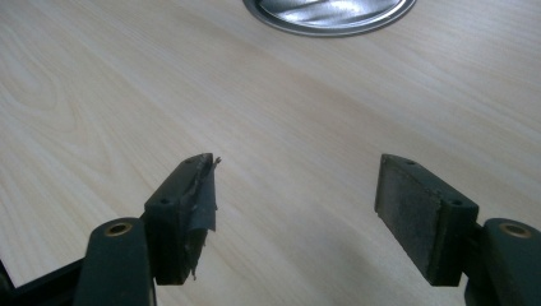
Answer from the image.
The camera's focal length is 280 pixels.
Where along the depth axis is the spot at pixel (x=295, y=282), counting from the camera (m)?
0.124 m
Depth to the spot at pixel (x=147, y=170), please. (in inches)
6.3 in
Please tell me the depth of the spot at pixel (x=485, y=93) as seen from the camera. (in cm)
16.5 cm
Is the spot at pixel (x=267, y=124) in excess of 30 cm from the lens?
no
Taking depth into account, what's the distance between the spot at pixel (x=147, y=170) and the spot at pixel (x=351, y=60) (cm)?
14.9 cm
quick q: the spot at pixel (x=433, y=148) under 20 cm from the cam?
yes
